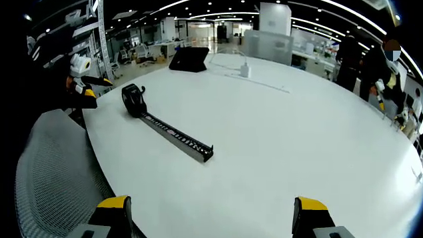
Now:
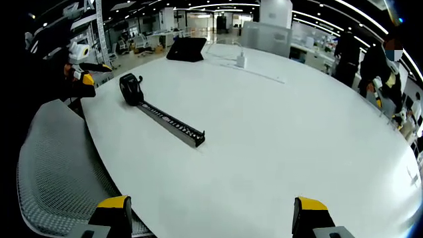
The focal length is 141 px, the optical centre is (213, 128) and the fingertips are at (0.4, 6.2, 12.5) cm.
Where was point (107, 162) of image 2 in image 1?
[108, 172]
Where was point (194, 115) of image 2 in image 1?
[200, 128]
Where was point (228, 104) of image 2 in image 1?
[234, 115]
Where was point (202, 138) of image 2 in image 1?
[210, 153]
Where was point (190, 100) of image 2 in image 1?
[195, 112]
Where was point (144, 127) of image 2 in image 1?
[148, 140]
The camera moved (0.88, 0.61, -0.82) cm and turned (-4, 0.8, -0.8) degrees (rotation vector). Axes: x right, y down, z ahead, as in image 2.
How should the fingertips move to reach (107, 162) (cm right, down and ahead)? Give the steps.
In image 1: (108, 172)
Lens distortion: too large to triangulate
Depth: about 21.1 cm
Right of the camera: about -20.3 cm
Down from the camera: about 6.5 cm
Offset = (right, down, depth) - fingertips = (-20.3, 6.5, 21.1) - (0.4, 6.2, 12.5) = (-20.7, 0.3, 8.6) cm
Between the fingers? no
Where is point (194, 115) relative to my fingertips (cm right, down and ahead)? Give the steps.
In image 1: (200, 128)
Lens distortion: small
Without the rotation = (200, 128) rotated by (4, -0.8, 0.8) degrees = (198, 118)
Parallax in x = 198 - 194 = 4 px, too small to triangulate
Depth: about 30.6 cm
Right of the camera = (x - centre x) * depth / focal length = (194 - 213) * 30.6 / 141 = -4.1 cm
Down from the camera = (y - centre y) * depth / focal length = (115 - 128) * 30.6 / 141 = -2.8 cm
Offset = (right, down, depth) - fingertips = (-4.1, -2.8, 30.6) - (0.4, 6.2, 12.5) = (-4.5, -9.0, 18.1) cm
Between the fingers? no
